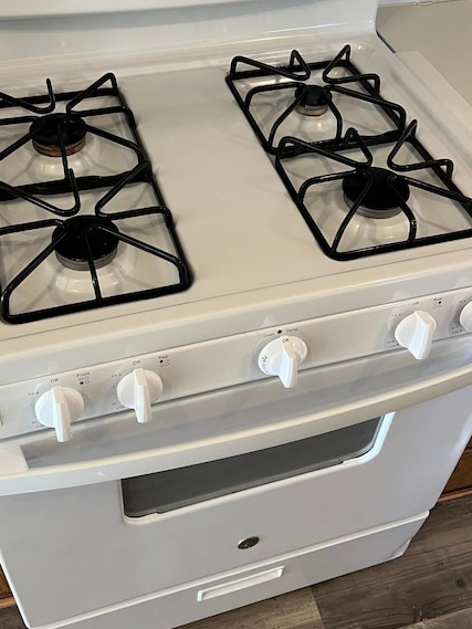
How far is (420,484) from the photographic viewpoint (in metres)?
1.19

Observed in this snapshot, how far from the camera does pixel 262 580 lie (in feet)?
4.20

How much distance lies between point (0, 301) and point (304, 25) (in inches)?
25.2

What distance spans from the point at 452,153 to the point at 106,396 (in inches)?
20.5

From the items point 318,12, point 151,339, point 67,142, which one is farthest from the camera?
point 318,12

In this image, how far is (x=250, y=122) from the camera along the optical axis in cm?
94

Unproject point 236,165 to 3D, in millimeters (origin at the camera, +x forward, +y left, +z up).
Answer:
(878, 0, 177)

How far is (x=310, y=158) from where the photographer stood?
35.9 inches

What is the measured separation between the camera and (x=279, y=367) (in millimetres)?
748

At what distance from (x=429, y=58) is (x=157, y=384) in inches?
28.7

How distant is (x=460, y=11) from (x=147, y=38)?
1.90 feet

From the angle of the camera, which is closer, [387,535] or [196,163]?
[196,163]

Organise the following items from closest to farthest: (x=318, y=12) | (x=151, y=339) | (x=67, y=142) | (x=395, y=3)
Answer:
(x=151, y=339) → (x=67, y=142) → (x=318, y=12) → (x=395, y=3)

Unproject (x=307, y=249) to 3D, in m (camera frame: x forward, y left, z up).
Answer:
(0.78, -0.07, 0.07)

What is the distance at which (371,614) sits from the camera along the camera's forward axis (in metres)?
1.46

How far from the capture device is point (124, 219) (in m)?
0.79

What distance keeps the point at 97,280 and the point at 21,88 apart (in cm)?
40

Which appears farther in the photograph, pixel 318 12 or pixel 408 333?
pixel 318 12

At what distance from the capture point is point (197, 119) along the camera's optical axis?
0.94 m

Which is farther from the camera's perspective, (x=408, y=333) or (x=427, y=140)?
(x=427, y=140)

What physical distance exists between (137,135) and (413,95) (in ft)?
1.25

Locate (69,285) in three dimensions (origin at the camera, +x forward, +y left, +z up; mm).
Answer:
(736, 166, 29)

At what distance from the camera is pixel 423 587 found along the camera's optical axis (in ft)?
4.93
